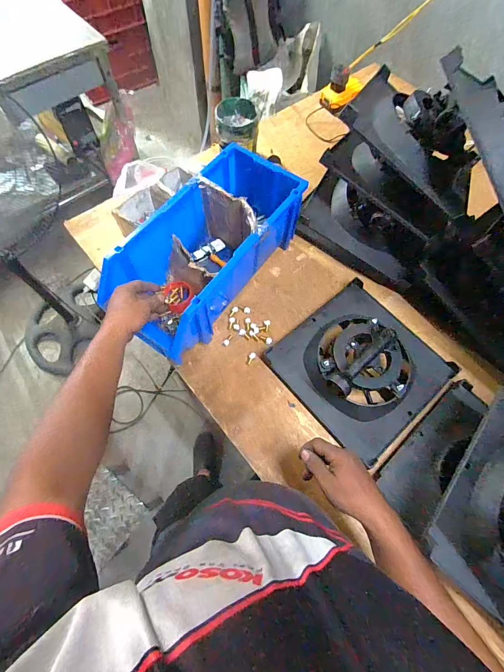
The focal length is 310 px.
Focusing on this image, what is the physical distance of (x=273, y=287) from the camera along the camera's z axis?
75.8cm

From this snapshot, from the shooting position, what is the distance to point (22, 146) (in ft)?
5.137

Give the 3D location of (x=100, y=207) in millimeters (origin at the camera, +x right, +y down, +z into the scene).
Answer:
(-393, -333, 814)

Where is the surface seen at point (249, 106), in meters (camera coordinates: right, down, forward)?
(-0.008, -0.609, 0.834)

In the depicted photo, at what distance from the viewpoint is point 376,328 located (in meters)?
0.637

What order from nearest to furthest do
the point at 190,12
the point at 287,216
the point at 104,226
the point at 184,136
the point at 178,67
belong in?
the point at 287,216 → the point at 104,226 → the point at 190,12 → the point at 178,67 → the point at 184,136

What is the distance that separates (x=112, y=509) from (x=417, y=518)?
92.8cm

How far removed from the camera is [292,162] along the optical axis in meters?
0.934

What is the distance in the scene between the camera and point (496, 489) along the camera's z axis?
1.531 ft

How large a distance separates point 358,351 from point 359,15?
1227 mm

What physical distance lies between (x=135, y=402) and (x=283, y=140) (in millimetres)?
1194

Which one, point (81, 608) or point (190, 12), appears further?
point (190, 12)

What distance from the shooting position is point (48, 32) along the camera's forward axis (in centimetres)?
140.8

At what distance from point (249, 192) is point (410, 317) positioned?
18.90 inches

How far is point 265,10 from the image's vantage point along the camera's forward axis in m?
1.113

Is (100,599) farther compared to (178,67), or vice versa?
(178,67)

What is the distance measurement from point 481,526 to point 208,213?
2.517 ft

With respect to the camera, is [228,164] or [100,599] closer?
[100,599]

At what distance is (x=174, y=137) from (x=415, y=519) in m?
2.463

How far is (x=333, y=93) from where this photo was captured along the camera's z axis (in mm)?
985

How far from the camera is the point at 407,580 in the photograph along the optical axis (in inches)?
14.75

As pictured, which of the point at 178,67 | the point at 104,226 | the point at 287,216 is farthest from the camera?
the point at 178,67

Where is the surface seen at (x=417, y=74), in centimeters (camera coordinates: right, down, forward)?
(54.8, -86.8, 104.2)
